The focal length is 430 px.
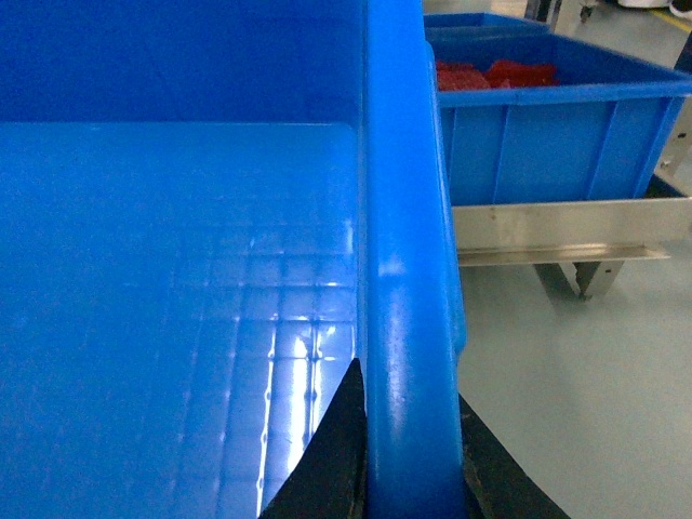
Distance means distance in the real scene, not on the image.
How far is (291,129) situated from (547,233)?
503mm

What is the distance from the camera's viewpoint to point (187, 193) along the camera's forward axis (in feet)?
0.934

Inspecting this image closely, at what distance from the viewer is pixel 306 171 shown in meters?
0.290

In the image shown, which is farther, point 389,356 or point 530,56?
point 530,56

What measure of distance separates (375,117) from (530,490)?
80 millimetres

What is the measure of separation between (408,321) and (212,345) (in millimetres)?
184

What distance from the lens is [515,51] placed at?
3.415 ft

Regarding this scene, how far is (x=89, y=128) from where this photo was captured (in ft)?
0.998

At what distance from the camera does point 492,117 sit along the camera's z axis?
0.555m

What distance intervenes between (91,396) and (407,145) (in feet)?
0.718

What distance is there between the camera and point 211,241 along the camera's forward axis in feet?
0.886

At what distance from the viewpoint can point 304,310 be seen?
0.249 m

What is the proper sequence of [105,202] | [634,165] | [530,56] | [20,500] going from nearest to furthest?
[20,500]
[105,202]
[634,165]
[530,56]

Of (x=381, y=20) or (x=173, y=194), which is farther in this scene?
(x=173, y=194)

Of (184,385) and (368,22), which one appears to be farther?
(184,385)

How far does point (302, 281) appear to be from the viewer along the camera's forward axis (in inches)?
10.16

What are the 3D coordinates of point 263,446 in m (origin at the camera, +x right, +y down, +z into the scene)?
(-0.045, 0.088, 0.213)

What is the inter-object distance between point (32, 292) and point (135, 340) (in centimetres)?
7.5

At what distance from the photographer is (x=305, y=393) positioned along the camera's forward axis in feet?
0.744

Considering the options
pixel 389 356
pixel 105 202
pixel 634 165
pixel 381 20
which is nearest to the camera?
pixel 389 356

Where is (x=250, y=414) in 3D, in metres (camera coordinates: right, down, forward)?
(-0.053, 0.075, 0.221)

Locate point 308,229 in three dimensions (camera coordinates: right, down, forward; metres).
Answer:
(-0.028, -0.024, 0.273)

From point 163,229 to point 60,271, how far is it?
0.213ft
